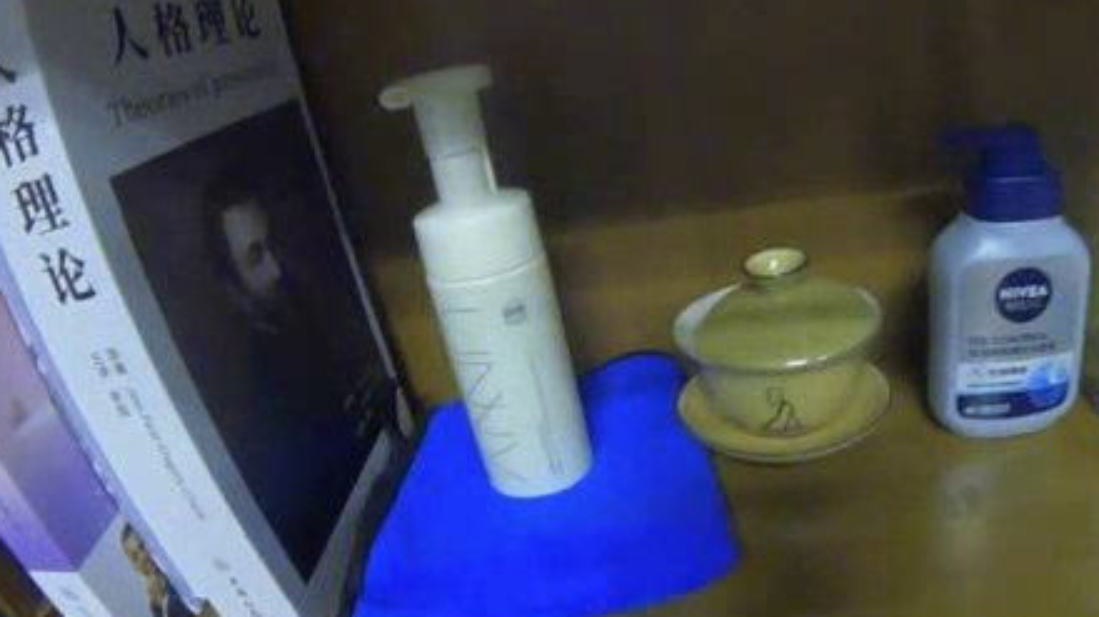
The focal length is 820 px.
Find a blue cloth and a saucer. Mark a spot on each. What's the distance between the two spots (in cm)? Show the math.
Blue cloth: pixel (490, 563), depth: about 26.5 cm
Saucer: pixel (745, 445), depth: about 31.2 cm
Offset across the image: about 10.0 cm
Depth offset = 31.2 - 26.5 = 4.7 cm
Straight-line distance = sqrt(offset across the image^2 + depth offset^2) = sqrt(10.0^2 + 4.7^2) = 11.0 cm
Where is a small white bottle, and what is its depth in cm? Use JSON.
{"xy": [1012, 271], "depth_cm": 26.8}
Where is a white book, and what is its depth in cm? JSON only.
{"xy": [158, 201], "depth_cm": 20.5}
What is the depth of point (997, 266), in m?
0.268
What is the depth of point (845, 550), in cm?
27.3
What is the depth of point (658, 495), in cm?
28.3
